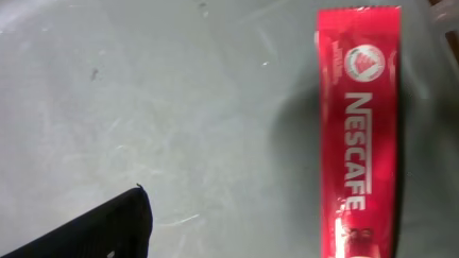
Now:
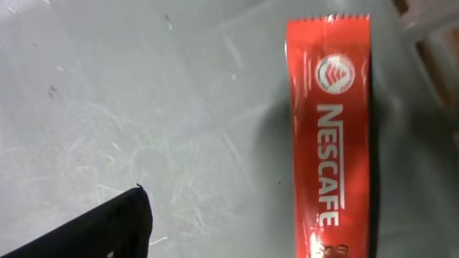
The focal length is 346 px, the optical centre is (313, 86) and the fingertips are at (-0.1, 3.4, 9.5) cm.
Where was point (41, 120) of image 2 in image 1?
[84, 101]
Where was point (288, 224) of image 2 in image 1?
[312, 208]
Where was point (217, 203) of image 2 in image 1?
[245, 184]
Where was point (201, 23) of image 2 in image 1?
[234, 12]
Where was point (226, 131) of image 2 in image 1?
[256, 115]
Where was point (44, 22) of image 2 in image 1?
[88, 9]
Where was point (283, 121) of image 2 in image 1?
[310, 108]
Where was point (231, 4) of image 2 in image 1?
out of view
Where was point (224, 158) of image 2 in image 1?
[253, 142]
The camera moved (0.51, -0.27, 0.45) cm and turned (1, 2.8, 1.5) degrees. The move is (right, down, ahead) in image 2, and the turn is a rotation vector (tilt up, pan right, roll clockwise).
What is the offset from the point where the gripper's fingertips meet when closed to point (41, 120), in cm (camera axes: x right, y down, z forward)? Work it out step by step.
In image 1: (84, 101)
Lens distortion: small
With the camera's turn undone = (84, 101) rotated by (-1, -2.8, -1.5) degrees = (59, 114)
Shift in x = 59 - 41 = 18 px
Pixels from centre = 59 - 313 = -254 px
Depth = (focal length × move right - pixels from centre × move ahead) / shift = (346 × 0.51 - (-254) × 0.45) / 18 = (176.46 - (-114.3)) / 18 = 290.76 / 18 = 16.2 cm
Right of the camera = (x - centre x) × depth / focal length = (41 - 313) × 16.2 / 346 = -12.7 cm
Down from the camera = (y - centre y) × depth / focal length = (120 - 86) × 16.2 / 346 = 1.6 cm
From the fingertips = (right, down, depth) - fingertips = (-12.7, 1.6, 16.2) - (-0.1, 3.4, 9.5) = (-12.6, -1.8, 6.7) cm
Between the fingers? no
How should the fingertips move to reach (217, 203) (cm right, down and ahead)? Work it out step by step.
In image 1: (245, 184)
Lens distortion: small
With the camera's turn undone = (245, 184) rotated by (-1, -2.8, -1.5) degrees = (230, 194)
Shift in x = 230 - 217 = 13 px
Pixels from centre = 230 - 313 = -83 px
Depth = (focal length × move right - pixels from centre × move ahead) / shift = (346 × 0.51 - (-83) × 0.45) / 13 = (176.46 - (-37.35)) / 13 = 213.81 / 13 = 16.4 cm
Right of the camera = (x - centre x) × depth / focal length = (217 - 313) × 16.4 / 346 = -4.6 cm
Down from the camera = (y - centre y) × depth / focal length = (203 - 86) × 16.4 / 346 = 5.5 cm
From the fingertips = (right, down, depth) - fingertips = (-4.6, 5.5, 16.4) - (-0.1, 3.4, 9.5) = (-4.5, 2.1, 6.9) cm
Between the fingers? no
